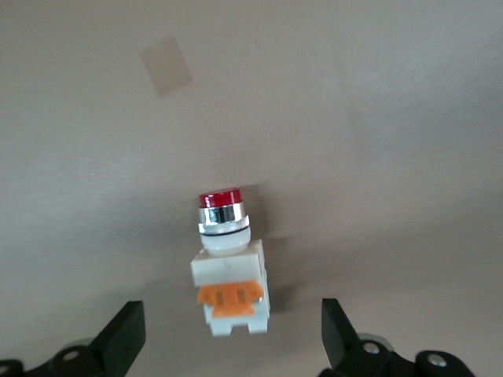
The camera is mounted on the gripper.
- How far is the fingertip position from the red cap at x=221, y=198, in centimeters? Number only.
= 5.9
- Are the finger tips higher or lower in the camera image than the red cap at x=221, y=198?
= lower
